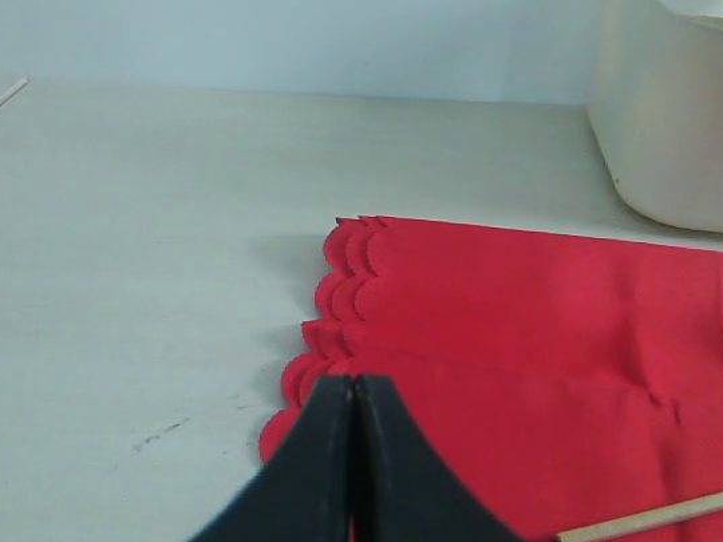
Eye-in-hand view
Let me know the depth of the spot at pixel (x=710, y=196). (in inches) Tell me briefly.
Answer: 17.6 in from the camera.
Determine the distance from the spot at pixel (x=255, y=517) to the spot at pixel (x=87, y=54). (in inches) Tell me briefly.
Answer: Around 28.1 in, point to point.
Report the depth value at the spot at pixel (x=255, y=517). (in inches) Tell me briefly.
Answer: Somewhere near 2.9 in.
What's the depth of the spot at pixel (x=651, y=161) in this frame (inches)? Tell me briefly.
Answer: Roughly 18.4 in from the viewpoint.
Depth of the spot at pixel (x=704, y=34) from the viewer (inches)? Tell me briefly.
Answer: I'd estimate 15.5 in.
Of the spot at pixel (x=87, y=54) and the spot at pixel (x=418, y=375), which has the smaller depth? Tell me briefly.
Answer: Should be the spot at pixel (x=418, y=375).
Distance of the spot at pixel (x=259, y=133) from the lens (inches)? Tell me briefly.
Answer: Roughly 23.8 in from the viewpoint.
